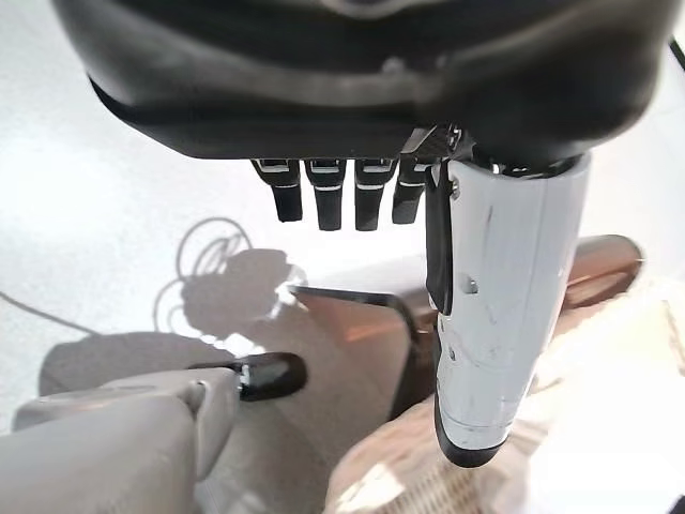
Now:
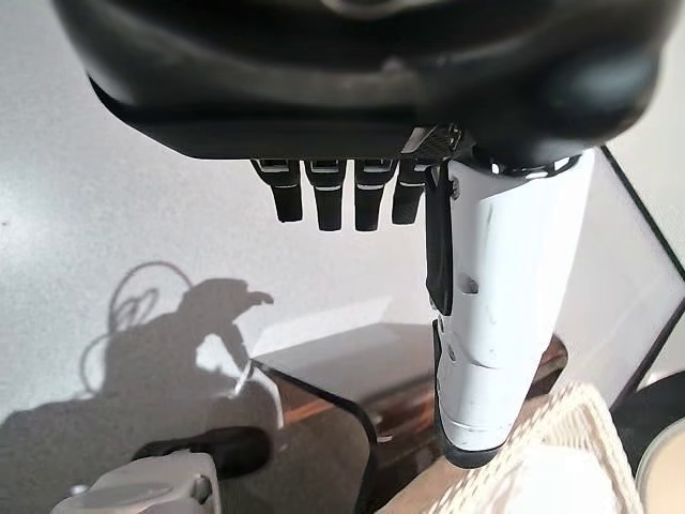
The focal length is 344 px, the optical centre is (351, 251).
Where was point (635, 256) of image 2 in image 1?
out of view
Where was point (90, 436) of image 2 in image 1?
[133, 353]
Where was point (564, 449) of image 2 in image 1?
[637, 350]
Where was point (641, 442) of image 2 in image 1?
out of view
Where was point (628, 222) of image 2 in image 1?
out of view
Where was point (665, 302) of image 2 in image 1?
out of view
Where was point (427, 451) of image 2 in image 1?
hidden
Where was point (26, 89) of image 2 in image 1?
out of view
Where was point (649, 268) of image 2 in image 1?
out of view
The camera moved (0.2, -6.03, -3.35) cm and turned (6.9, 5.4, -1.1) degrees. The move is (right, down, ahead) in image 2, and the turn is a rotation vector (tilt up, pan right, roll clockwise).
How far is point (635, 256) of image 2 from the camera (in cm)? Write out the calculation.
In image 1: out of view, so can't triangulate
Estimated depth: about 143.4 cm
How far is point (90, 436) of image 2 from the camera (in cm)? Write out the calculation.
In image 1: (133, 353)
Lens distortion: small
Without the rotation = (133, 353) rotated by (-6.9, -5.4, 1.1) degrees = (70, 404)
Disparity in y = 404 - 436 = -32 px
Pixels from centre = 404 - 251 = 153 px
Depth = (focal length * move down - pixels from centre * move ahead) / disparity = (344 * (-6.03) - 153 * (-3.35)) / (-32) = (-2074.32 - (-512.55)) / (-32) = -1561.77 / (-32) = 48.8 cm
